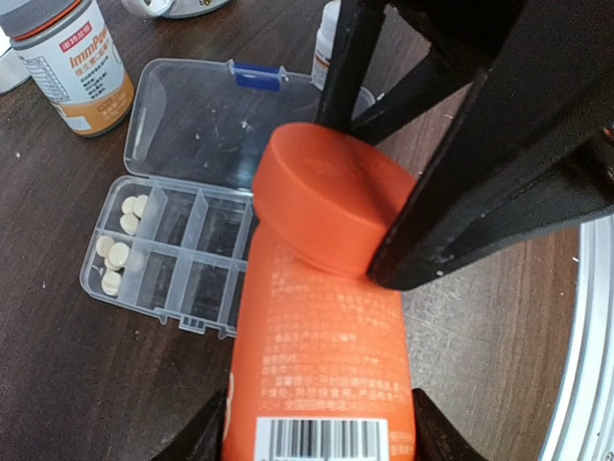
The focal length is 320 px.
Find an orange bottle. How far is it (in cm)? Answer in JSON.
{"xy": [320, 389], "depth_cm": 6.2}
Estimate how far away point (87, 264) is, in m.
0.15
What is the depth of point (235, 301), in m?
0.15
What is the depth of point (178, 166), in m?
0.17
